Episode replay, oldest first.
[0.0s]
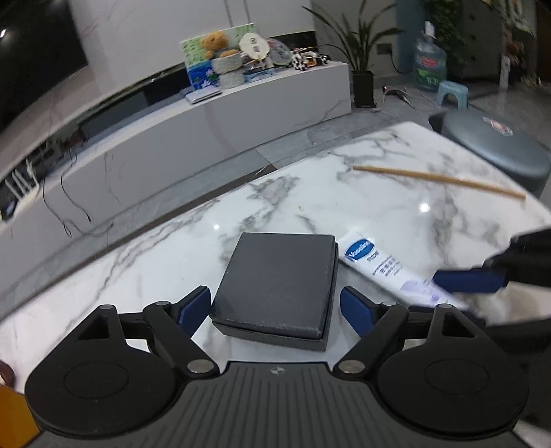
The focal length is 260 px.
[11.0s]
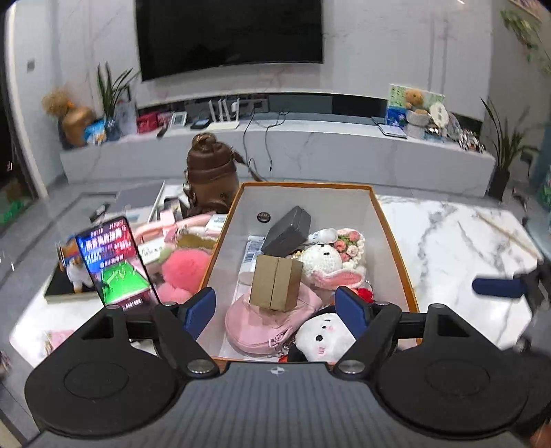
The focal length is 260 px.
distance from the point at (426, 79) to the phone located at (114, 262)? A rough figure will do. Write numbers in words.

One hundred seventy-six centimetres.

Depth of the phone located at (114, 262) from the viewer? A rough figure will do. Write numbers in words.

Twenty-six centimetres.

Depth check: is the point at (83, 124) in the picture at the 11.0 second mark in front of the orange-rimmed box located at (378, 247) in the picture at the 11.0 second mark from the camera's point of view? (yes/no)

No.

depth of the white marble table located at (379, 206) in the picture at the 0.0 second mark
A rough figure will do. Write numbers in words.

Twenty-three centimetres.

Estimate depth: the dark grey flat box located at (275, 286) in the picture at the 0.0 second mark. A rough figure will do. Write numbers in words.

Fifteen centimetres.

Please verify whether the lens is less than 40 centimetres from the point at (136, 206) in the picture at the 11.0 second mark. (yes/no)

No.

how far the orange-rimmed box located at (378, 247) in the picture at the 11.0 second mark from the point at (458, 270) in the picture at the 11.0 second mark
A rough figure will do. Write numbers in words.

Twenty centimetres.

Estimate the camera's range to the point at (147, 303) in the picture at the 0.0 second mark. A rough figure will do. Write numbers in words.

Twenty centimetres.

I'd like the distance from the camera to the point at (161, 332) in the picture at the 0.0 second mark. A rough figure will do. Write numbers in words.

Seven centimetres.

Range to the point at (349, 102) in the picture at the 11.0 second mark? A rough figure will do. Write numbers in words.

One hundred forty-three centimetres.

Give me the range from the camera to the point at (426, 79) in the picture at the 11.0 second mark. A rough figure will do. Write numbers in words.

One hundred nineteen centimetres.

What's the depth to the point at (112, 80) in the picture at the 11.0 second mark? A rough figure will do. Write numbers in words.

One hundred forty-one centimetres.

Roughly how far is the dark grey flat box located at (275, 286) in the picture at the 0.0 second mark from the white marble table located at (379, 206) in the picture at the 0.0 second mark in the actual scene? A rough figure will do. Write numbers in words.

Fourteen centimetres.

